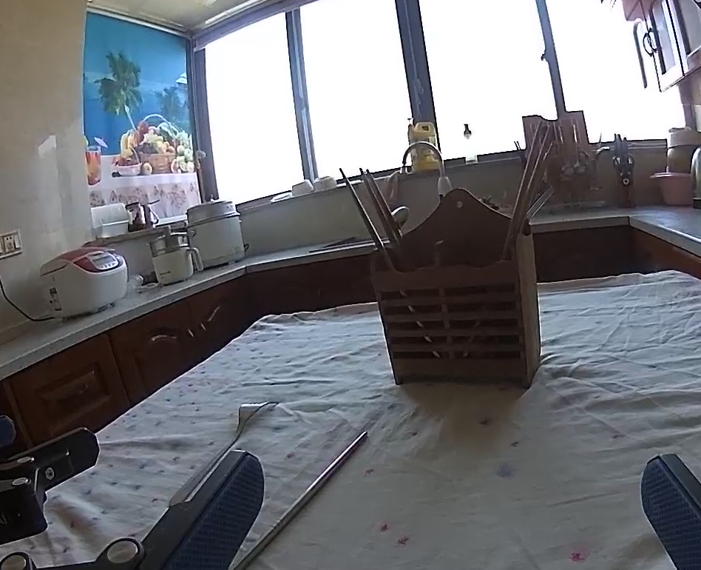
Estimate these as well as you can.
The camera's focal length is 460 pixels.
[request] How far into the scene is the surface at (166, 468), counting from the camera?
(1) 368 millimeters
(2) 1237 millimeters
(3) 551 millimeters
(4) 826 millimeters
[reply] (1)
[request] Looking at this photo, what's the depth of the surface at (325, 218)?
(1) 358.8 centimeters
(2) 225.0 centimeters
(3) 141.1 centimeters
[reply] (2)
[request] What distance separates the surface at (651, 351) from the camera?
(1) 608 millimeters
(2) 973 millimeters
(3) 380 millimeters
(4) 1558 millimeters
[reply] (3)
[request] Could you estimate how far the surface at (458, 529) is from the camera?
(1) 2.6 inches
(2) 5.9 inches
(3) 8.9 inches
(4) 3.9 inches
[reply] (3)
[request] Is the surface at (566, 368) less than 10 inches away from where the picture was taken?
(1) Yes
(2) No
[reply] (2)
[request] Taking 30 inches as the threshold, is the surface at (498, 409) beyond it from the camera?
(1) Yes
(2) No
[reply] (2)
